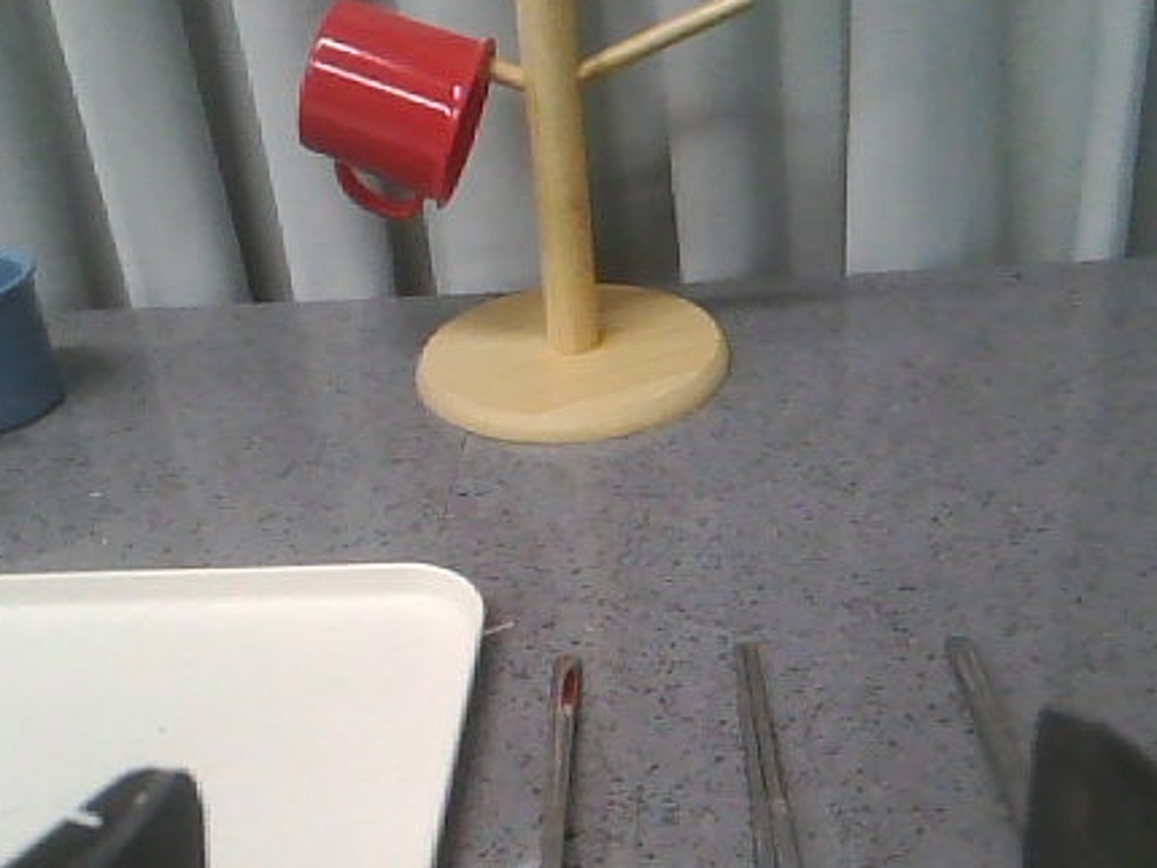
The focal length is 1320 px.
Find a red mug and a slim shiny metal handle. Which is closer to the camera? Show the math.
Red mug: at (395, 84), depth ≈ 55.0 cm
Slim shiny metal handle: at (567, 672), depth ≈ 44.6 cm
Compare the depths: 44.6 < 55.0
Closer to the camera: slim shiny metal handle
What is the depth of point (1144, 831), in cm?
9.5
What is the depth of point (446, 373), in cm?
62.5
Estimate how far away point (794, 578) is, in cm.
48.3
